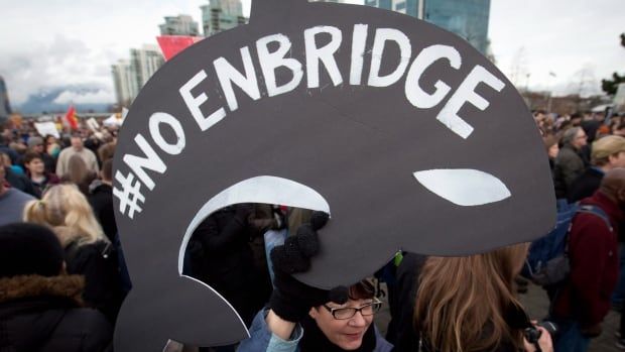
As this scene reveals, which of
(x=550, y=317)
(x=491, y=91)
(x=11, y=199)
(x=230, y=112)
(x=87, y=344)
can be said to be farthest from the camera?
(x=11, y=199)

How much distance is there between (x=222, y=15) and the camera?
405 cm

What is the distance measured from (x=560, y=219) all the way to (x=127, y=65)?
2819 inches

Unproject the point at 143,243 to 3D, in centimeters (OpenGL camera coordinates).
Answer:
(-47, -19, -99)

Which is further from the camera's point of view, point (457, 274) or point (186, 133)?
point (457, 274)

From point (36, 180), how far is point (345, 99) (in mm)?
5997

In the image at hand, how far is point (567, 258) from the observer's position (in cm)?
228

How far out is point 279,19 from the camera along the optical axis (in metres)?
0.84

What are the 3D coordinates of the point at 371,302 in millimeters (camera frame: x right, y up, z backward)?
(226, -484, -1365)

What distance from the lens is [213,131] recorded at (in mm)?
912

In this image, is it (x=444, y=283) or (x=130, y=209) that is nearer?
(x=130, y=209)

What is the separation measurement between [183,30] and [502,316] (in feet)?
22.6

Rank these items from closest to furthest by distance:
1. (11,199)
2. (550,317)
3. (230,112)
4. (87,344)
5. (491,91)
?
(491,91)
(230,112)
(87,344)
(550,317)
(11,199)

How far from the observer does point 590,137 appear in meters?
7.10

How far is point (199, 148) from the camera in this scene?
0.92 m

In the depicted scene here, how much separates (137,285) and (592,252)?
246 centimetres

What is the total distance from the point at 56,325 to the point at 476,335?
150 cm

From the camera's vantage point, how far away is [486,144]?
0.75m

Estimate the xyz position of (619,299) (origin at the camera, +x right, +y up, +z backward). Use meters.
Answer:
(2.92, -1.17, -3.38)

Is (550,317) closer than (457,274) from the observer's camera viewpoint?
No

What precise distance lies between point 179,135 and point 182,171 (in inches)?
3.8

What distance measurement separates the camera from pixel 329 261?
83 centimetres

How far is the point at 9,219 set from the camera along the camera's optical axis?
2740 mm
